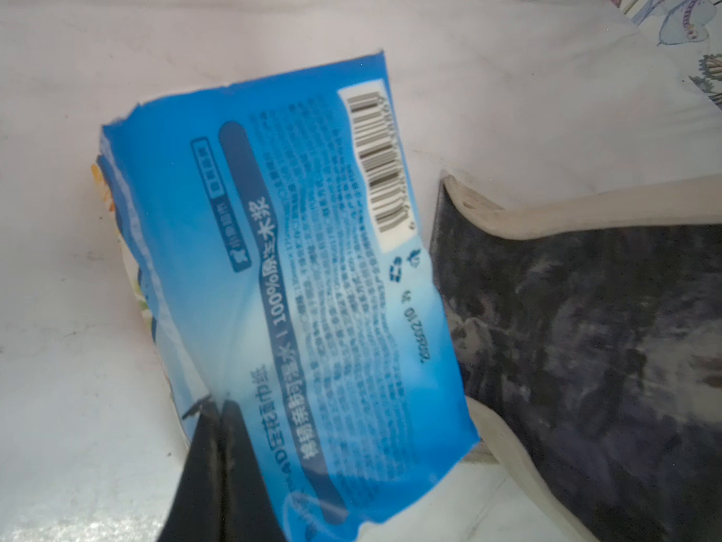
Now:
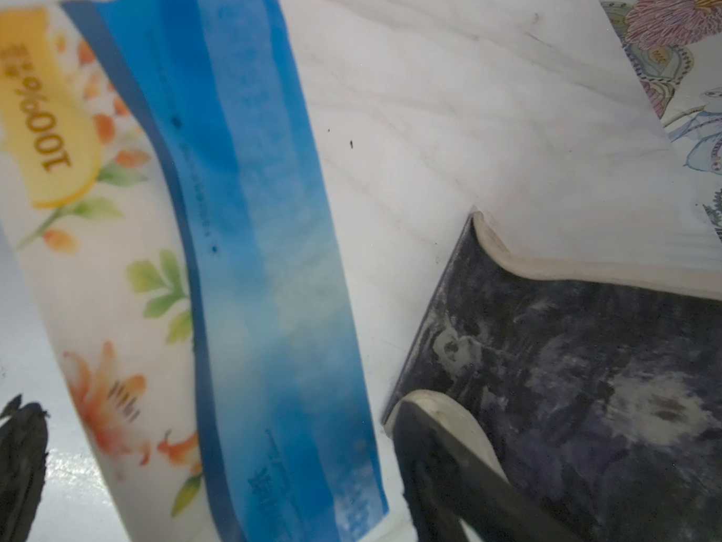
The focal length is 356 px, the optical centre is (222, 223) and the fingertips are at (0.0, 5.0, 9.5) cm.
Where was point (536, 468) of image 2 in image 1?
[581, 468]
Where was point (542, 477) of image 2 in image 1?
[591, 478]
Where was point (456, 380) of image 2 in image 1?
[472, 371]
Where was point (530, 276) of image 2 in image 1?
[521, 237]
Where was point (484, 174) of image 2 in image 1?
[444, 132]
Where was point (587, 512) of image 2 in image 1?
[651, 518]
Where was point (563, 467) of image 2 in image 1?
[610, 465]
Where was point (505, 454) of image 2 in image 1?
[544, 454]
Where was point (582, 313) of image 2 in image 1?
[589, 266]
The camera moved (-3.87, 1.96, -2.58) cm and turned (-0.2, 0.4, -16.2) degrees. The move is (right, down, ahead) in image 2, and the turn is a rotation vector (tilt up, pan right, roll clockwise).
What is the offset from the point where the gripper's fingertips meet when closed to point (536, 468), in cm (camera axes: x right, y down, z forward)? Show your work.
In image 1: (581, 468)
Lens distortion: small
With the camera's turn undone = (581, 468) rotated by (0.2, -0.4, 16.2) degrees = (494, 554)
Disparity in y = 554 - 468 = 86 px
Pixels from centre = 554 - 223 = 331 px
Depth = (focal length * move down - pixels from centre * move ahead) / disparity = (356 * 1.96 - 331 * (-2.58)) / 86 = (697.76 - (-853.98)) / 86 = 1551.74 / 86 = 18.0 cm
Right of the camera ≈ 16.0 cm
Down from the camera ≈ 11.6 cm
Offset = (right, down, depth) - fingertips = (16.0, 11.6, 18.0) - (0.0, 5.0, 9.5) = (16.0, 6.6, 8.5) cm
Between the fingers? no
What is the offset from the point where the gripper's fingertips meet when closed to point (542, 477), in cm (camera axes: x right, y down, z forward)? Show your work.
In image 1: (591, 478)
Lens distortion: small
With the camera's turn undone = (591, 478) rotated by (0.2, -0.4, 16.2) degrees = (500, 566)
Disparity in y = 566 - 477 = 89 px
Pixels from centre = 566 - 223 = 343 px
Depth = (focal length * move down - pixels from centre * move ahead) / disparity = (356 * 1.96 - 343 * (-2.58)) / 89 = (697.76 - (-884.94)) / 89 = 1582.7 / 89 = 17.8 cm
Right of the camera ≈ 16.1 cm
Down from the camera ≈ 11.9 cm
Offset = (right, down, depth) - fingertips = (16.1, 11.9, 17.8) - (0.0, 5.0, 9.5) = (16.1, 6.9, 8.3) cm
Between the fingers? no
